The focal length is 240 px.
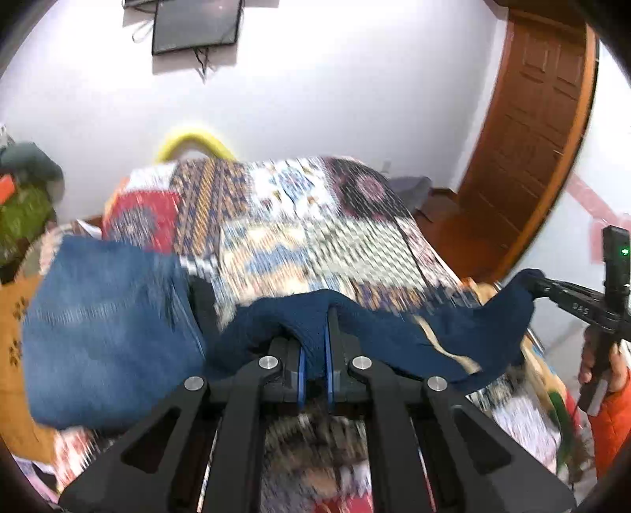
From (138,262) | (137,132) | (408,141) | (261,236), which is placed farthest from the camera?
(408,141)

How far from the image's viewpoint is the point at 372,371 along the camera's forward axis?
7.1 centimetres

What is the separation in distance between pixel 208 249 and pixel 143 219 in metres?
0.148

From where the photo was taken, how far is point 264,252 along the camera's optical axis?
0.424 meters

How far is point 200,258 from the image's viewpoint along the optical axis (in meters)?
0.387

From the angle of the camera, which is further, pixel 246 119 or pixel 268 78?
pixel 246 119

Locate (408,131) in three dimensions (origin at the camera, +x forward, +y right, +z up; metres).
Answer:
(1.419, 0.635, 0.846)

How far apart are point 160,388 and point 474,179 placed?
2.254 meters

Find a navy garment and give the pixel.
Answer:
(394, 336)

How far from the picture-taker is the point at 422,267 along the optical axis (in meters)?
0.498

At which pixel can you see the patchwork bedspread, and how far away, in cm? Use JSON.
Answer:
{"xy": [316, 237], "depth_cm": 46.4}

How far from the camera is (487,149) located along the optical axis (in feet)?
4.790

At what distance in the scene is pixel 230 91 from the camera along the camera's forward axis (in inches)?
35.82

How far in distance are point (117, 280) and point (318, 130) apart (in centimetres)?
128.2

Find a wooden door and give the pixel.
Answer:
(532,138)

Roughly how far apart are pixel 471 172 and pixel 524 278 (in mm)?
1981

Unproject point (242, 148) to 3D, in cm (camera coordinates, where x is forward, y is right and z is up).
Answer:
(116.0, -39.1, 57.1)

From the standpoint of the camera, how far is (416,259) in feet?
1.685

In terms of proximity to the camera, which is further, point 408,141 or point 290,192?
point 408,141

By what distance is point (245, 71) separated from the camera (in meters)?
0.861
